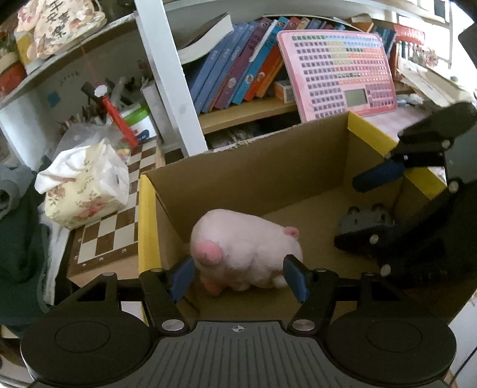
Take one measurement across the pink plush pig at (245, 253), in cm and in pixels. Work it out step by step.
Actual span: about 7.3 cm
Opposite edges: (241, 213), (250, 287)
Apparent span = sqrt((250 - 241)^2 + (287 - 213)^2) = 75 px
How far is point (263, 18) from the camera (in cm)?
34.4
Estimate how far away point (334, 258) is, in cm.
22.4
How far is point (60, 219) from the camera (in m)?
0.226
